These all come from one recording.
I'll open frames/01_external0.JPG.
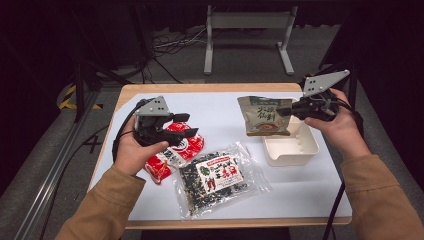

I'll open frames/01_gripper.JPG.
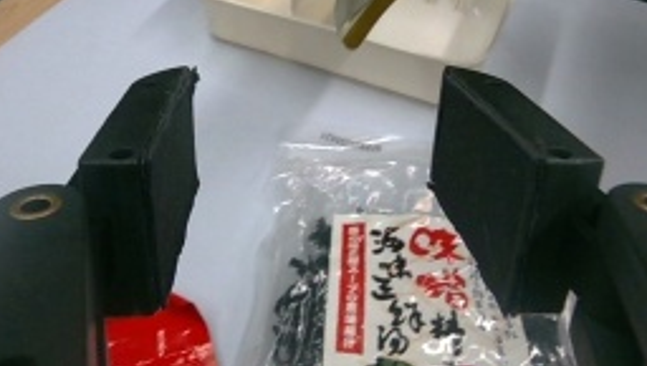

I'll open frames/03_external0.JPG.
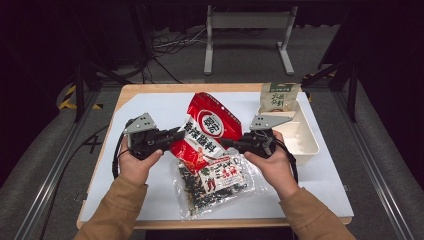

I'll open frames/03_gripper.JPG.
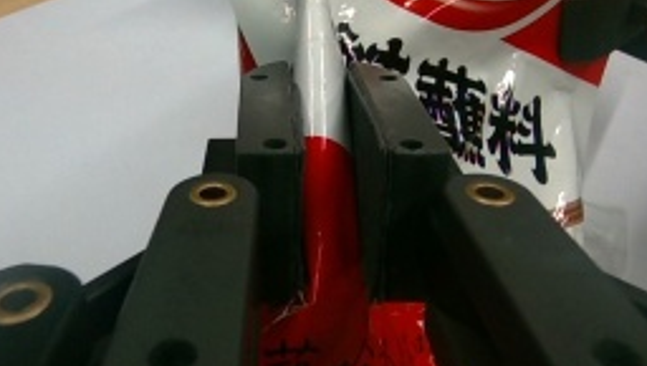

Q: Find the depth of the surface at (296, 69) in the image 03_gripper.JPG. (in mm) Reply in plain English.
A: Its depth is about 108mm.
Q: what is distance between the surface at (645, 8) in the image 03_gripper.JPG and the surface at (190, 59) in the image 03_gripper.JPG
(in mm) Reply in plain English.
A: It comes to 305mm.
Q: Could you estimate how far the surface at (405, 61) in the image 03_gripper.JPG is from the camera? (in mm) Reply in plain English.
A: Close to 139mm.
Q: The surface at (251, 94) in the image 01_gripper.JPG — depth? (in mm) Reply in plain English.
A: Roughly 406mm from the viewpoint.
